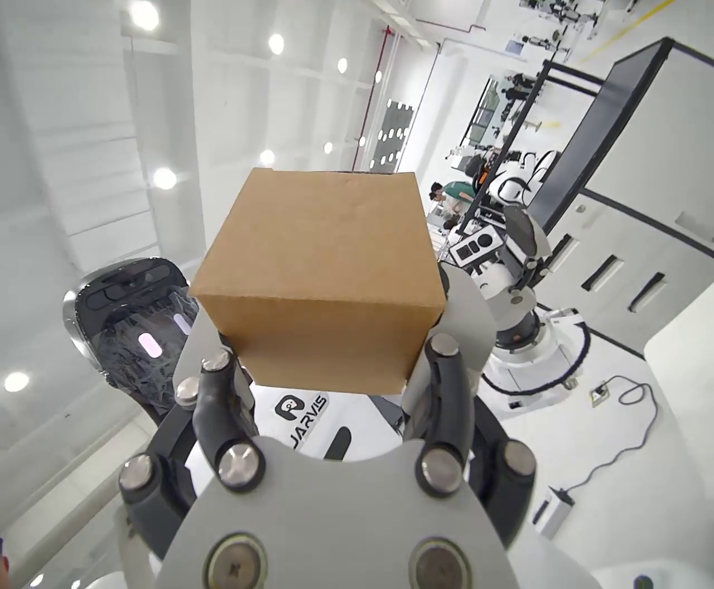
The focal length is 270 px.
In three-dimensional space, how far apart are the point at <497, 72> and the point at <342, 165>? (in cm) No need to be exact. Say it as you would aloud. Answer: three hundred seventy-two centimetres
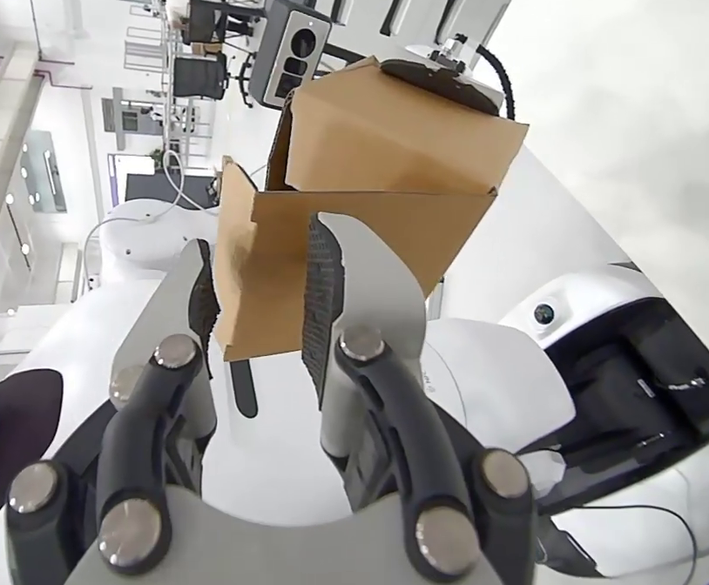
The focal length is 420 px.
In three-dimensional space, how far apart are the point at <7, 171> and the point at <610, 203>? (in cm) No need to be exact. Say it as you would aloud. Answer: six hundred forty centimetres
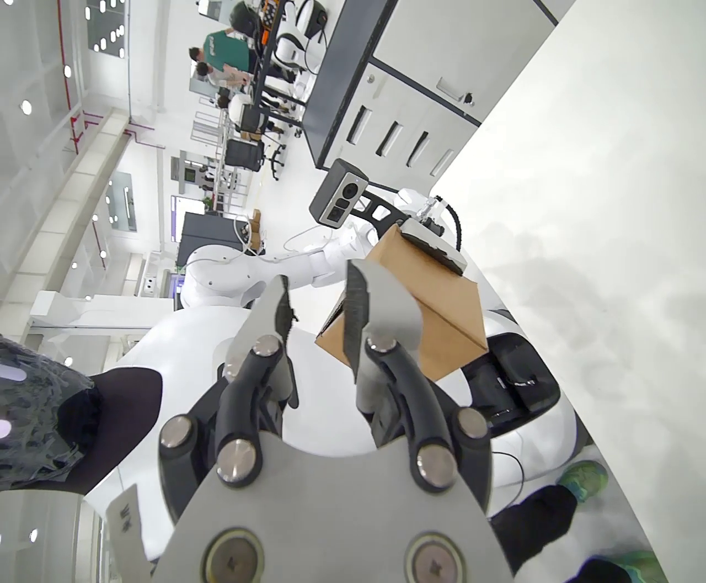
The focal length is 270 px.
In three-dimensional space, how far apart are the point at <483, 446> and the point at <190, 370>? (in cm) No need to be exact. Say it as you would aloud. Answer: thirty-two centimetres
